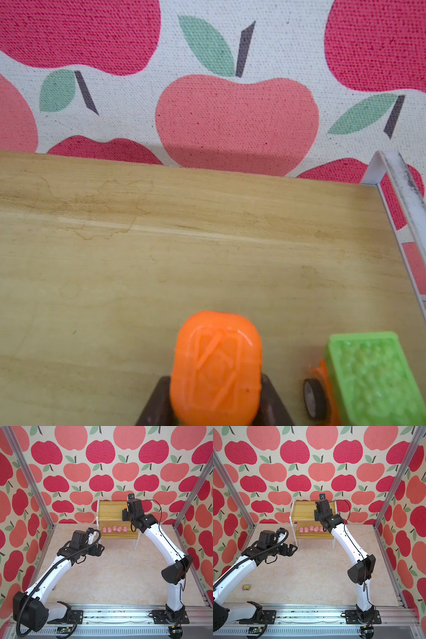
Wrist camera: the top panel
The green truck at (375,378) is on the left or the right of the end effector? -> Right
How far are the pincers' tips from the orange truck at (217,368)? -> 25 mm
